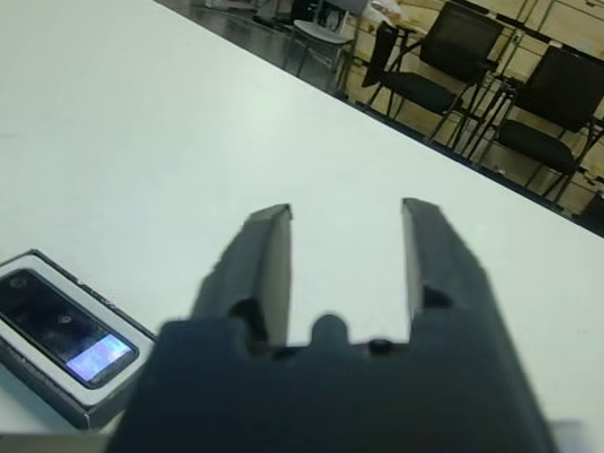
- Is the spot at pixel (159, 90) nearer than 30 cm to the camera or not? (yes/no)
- No.
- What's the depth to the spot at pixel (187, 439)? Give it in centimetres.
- About 4.9 cm.
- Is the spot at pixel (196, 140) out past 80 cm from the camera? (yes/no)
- No.
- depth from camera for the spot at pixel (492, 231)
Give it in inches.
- 18.2 in from the camera.
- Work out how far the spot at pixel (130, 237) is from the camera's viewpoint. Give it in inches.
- About 11.9 in.
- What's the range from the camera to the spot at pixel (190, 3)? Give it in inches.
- Depth: 137.0 in.
